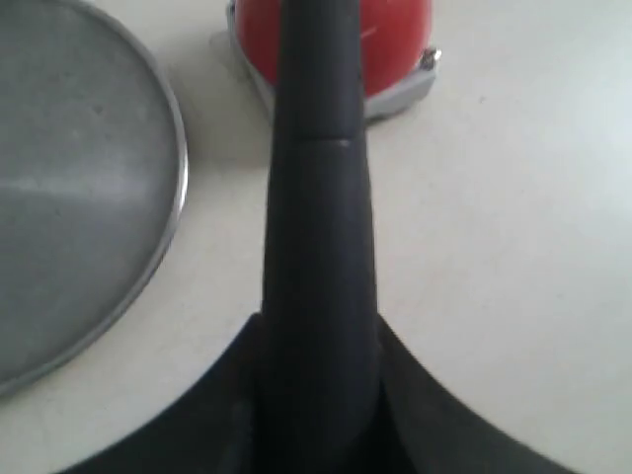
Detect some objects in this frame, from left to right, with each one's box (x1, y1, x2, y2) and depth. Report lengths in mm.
- round gray metal pan: [0, 0, 188, 394], 241 mm
- red round object: [235, 0, 431, 96], 206 mm

